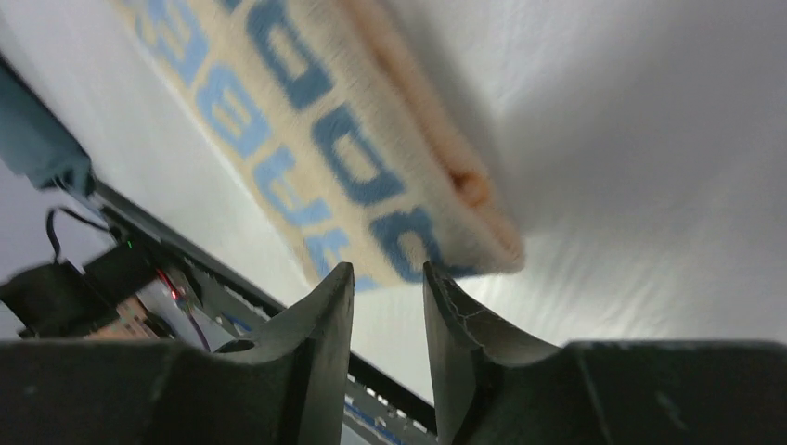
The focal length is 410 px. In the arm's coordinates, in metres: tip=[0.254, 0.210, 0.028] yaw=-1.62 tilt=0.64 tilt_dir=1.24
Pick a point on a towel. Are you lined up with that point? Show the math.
Towel: pixel (334, 56)
Spot straight below the gripper: (423, 227)
Gap right in the image ≈ -0.029 m
Gap up in the image ≈ 0.066 m
Image right, in the arm's axes = (cos(yaw), sin(yaw)) = (cos(-1.62), sin(-1.62)) = (-0.049, -0.999)
Image up, in the arm's axes = (-sin(yaw), cos(yaw)) = (0.999, -0.049)
Move = gap right · image right + gap up · image up = -0.029 · (-0.049, -0.999) + 0.066 · (0.999, -0.049) = (0.067, 0.026) m
Goal = tip + move = (0.254, 0.210) + (0.067, 0.026) = (0.321, 0.236) m
Length of the move = √(0.067² + 0.026²) = 0.072 m
Lined up (within 0.02 m)? 0.072 ≥ 0.02, so no
